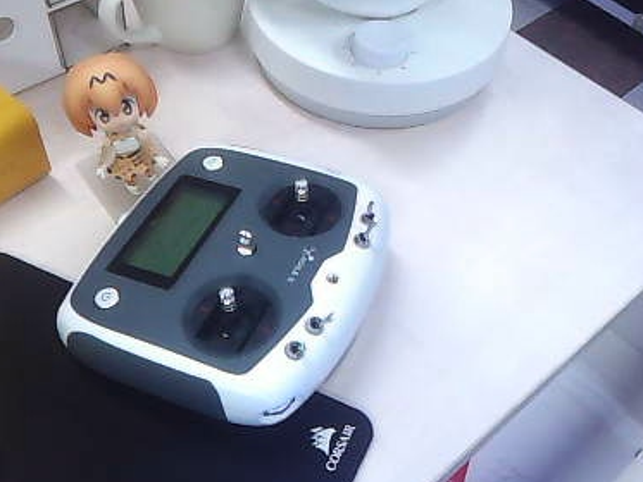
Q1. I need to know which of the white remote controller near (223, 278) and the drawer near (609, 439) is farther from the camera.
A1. The drawer.

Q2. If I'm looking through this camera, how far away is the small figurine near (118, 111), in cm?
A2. 48 centimeters.

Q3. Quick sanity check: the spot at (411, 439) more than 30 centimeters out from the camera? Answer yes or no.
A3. Yes.

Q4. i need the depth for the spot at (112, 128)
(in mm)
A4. 488 millimeters.

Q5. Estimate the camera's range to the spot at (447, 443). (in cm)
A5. 44 centimeters.

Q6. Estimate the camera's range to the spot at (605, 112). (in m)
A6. 0.62 meters.

